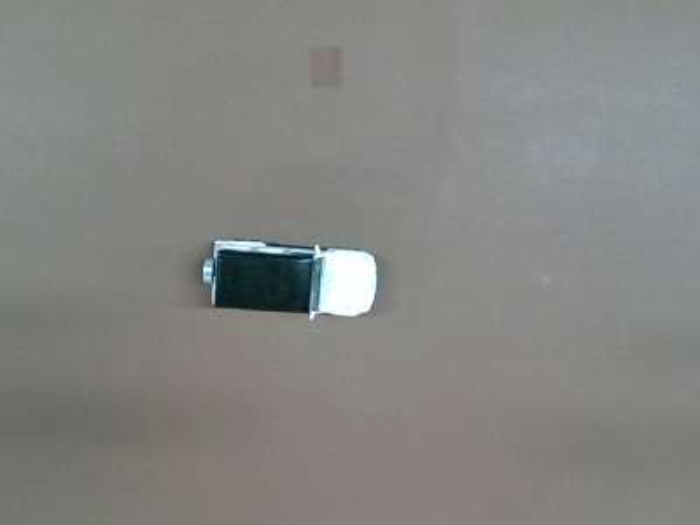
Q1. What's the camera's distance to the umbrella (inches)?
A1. Umbrella not found

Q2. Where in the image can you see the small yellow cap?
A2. Not in this picture

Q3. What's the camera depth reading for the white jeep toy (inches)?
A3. 19.7 inches

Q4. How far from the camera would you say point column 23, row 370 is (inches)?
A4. 21.2 inches

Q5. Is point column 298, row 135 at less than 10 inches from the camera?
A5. No

